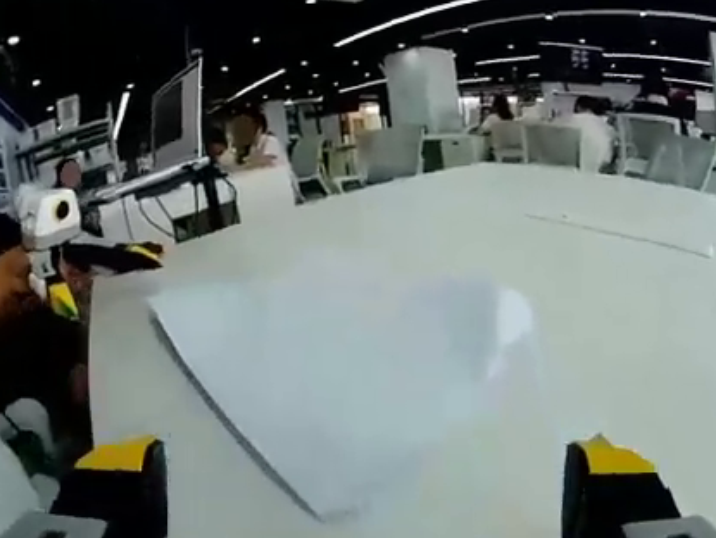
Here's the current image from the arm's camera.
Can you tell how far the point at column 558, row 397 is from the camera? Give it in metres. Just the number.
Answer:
0.168
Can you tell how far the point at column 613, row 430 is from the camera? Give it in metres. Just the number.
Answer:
0.135
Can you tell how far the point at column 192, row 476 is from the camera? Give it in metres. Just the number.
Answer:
0.149
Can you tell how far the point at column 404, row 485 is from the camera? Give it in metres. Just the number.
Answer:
0.137
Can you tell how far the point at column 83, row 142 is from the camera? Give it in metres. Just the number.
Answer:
3.709
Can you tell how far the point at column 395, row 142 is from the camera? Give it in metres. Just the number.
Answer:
2.618
